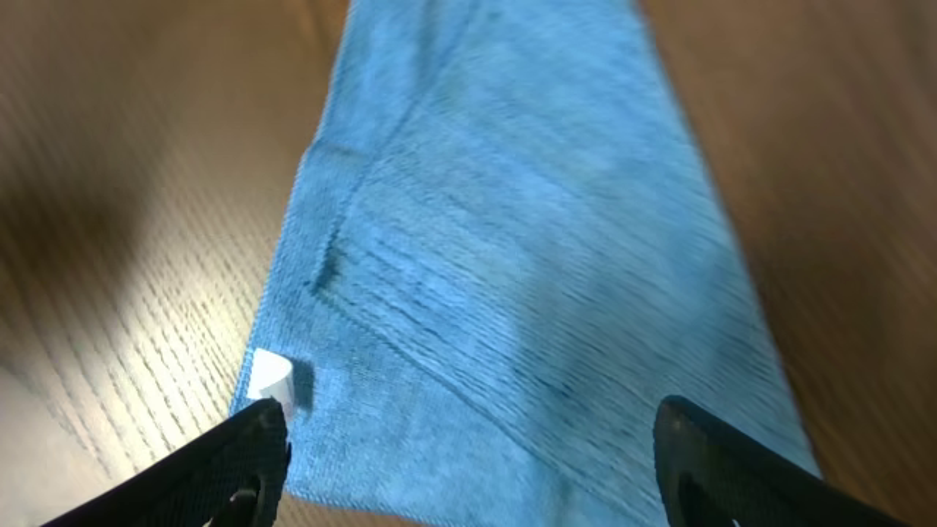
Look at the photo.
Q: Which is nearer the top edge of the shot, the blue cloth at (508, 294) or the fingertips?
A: The blue cloth at (508, 294) is closer to the top edge than the fingertips.
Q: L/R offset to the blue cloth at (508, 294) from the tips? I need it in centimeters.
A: Best guess: 1.9 centimeters to the right.
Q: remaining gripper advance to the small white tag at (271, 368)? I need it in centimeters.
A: Still 9.3 centimeters.
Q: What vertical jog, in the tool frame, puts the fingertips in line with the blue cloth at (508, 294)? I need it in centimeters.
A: The TCP, moving up or down in gripper coordinates to center on the blue cloth at (508, 294), needs to go 2.9 centimeters down.
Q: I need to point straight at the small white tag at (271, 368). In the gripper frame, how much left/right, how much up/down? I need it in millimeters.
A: It's 83 millimeters to the left and 55 millimeters down in the gripper's frame.
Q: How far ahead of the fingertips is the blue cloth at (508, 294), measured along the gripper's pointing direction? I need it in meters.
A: 0.112 meters ahead.
